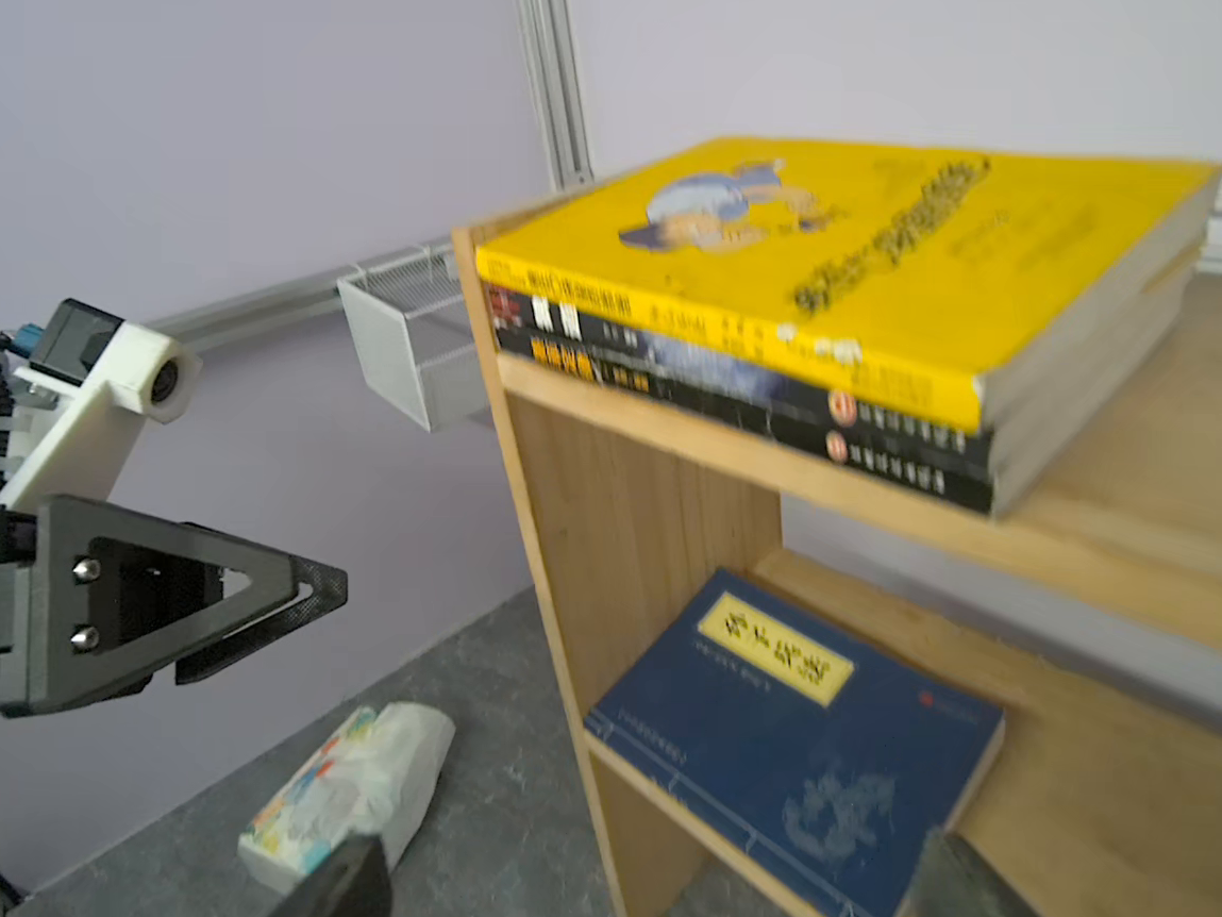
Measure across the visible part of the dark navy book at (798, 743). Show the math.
True span ≈ 12.9 cm
Endpoints: (728, 839), (870, 647)
Apparent span = √((870 − 728)² + (839 − 647)²) = 239 px
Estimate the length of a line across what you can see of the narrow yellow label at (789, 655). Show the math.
True span ≈ 8.9 cm
Endpoints: (711, 610), (841, 686)
Apparent span = √((841 − 711)² + (686 − 610)²) = 151 px
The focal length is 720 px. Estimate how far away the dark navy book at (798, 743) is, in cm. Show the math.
Depth = focal length × true span ÷ apparent span = 720 × 12.9 ÷ 239 = 38.9 cm
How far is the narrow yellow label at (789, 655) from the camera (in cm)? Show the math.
Depth = focal length × true span ÷ apparent span = 720 × 8.9 ÷ 151 = 42.4 cm
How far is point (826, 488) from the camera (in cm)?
20.7
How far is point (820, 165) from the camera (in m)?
0.283
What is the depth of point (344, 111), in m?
0.657
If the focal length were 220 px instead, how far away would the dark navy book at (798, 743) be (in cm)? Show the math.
Depth = focal length × true span ÷ apparent span = 220 × 12.9 ÷ 239 = 11.9 cm
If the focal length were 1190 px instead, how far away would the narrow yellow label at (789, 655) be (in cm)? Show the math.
Depth = focal length × true span ÷ apparent span = 1190 × 8.9 ÷ 151 = 70.1 cm
